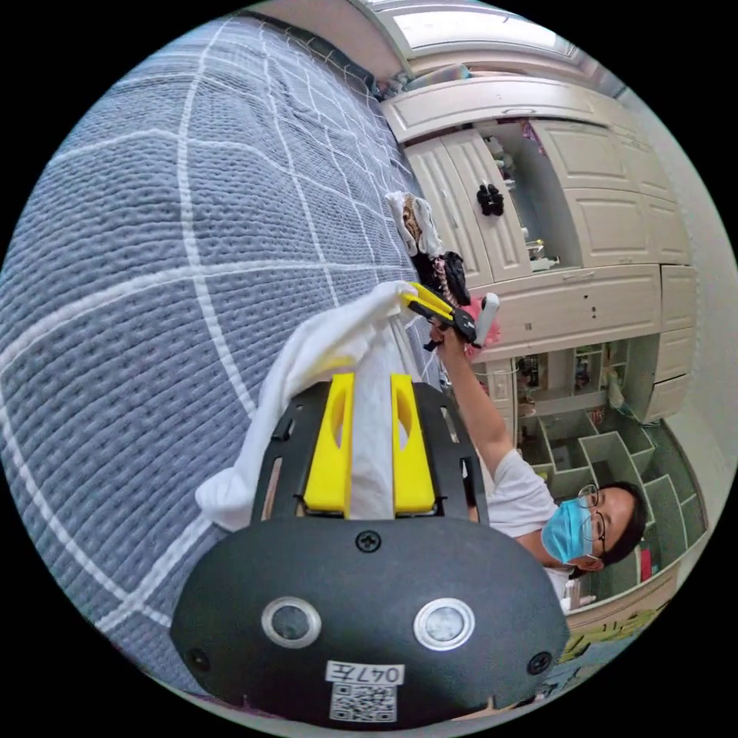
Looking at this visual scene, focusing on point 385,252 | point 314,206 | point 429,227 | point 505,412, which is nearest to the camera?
point 314,206

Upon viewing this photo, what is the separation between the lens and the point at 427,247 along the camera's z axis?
778mm

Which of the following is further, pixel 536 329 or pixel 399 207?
pixel 536 329

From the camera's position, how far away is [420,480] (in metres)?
0.07

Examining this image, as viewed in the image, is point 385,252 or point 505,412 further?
point 505,412

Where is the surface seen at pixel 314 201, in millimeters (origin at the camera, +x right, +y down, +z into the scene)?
(-104, -303, 300)

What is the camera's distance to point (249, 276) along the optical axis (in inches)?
7.41

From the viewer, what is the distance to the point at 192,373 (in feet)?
0.43

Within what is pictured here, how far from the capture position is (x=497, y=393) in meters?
1.52

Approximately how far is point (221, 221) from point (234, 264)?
0.169 ft

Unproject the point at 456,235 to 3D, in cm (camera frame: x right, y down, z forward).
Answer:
(52.9, -89.4, 116.5)

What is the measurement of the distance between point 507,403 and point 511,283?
0.90 m

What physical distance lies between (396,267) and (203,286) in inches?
23.65

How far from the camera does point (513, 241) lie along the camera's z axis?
104.1cm

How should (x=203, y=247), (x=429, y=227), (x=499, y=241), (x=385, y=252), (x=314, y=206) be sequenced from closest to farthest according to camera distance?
(x=203, y=247) < (x=314, y=206) < (x=385, y=252) < (x=429, y=227) < (x=499, y=241)

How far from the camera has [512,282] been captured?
114.2 centimetres

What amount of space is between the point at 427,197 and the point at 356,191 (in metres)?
1.01

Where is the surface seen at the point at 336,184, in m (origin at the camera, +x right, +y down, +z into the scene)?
(-0.085, -0.433, 0.374)

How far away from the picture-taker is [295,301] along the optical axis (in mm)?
247

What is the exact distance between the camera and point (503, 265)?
3.715 feet

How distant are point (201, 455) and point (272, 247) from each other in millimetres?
230

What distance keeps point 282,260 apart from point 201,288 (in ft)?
0.38

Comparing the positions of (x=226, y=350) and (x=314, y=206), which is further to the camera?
(x=314, y=206)
